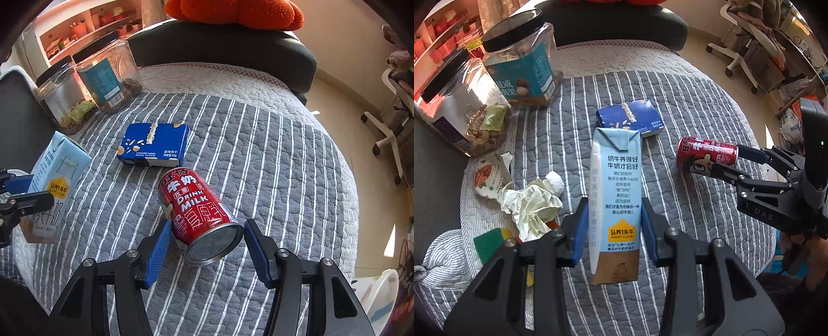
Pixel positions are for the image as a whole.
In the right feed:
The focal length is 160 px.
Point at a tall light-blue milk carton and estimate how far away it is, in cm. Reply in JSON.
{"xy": [615, 181], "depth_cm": 11.0}
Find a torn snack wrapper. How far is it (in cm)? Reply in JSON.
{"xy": [489, 178], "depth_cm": 18.4}
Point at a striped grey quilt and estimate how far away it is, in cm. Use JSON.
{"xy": [686, 103], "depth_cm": 28.3}
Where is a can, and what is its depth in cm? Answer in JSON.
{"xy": [707, 154], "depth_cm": 18.6}
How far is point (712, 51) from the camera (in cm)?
97.2
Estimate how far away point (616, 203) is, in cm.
10.6
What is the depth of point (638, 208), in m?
0.108
